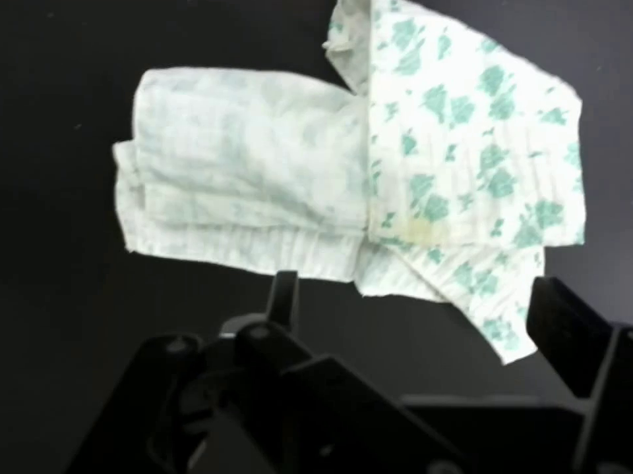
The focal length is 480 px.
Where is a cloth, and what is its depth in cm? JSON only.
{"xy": [395, 186], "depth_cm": 24.9}
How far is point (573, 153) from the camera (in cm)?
25.4
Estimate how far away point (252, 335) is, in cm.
11.5
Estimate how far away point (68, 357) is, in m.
0.34
